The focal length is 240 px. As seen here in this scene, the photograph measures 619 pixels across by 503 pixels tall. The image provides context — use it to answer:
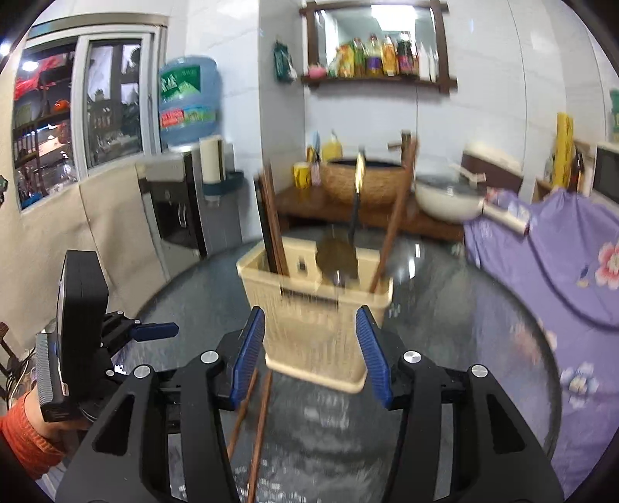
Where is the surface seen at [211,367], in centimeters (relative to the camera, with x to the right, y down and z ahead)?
(-3.3, 4.0, 6.9)

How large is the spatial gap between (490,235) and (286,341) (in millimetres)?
726

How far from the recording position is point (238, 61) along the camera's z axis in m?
0.75

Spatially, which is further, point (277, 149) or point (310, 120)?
point (310, 120)

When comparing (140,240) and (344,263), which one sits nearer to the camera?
(344,263)

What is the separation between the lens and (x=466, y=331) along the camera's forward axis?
317mm

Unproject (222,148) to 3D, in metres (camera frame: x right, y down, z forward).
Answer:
(-0.318, -0.370, 0.778)

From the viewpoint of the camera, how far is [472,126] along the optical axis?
81.9 centimetres

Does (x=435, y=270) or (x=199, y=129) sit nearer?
(x=435, y=270)

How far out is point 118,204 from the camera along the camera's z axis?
0.78 m

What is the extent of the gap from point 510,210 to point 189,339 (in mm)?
906

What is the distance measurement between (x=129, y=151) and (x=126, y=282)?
0.62 meters

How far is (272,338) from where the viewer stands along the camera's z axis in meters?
0.26

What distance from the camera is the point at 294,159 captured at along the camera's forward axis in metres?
1.16

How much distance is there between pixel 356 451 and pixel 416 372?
209mm

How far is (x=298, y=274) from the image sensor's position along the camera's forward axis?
277mm

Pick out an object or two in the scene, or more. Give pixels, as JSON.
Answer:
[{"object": "orange sleeve", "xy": [27, 430]}]

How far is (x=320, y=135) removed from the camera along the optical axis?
1.17 m
